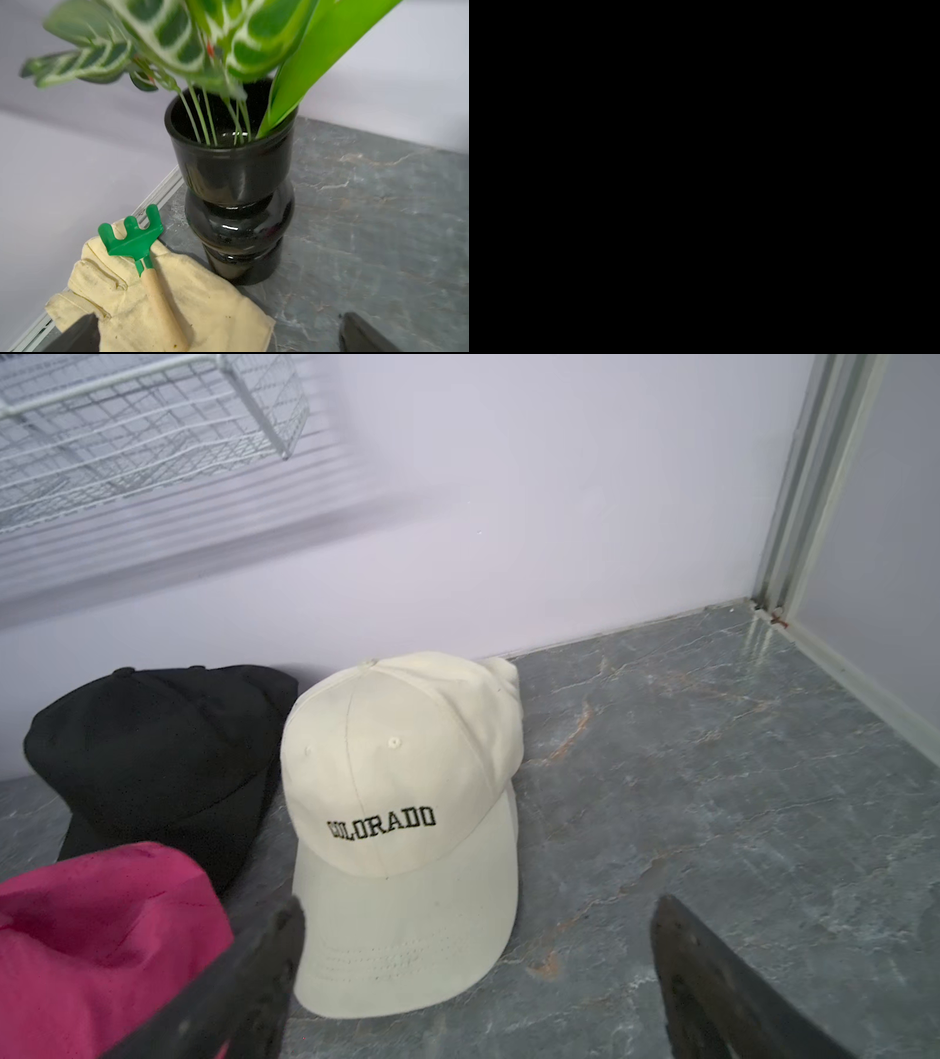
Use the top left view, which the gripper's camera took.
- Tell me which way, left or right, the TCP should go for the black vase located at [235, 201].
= right
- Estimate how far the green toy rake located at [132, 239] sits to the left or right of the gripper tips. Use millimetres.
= 102 to the left
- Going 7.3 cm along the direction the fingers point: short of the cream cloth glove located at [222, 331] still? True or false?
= True
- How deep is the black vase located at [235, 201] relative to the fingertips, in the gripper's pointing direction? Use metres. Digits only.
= 0.092
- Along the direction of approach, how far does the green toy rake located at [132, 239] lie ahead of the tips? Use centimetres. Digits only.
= 18.5
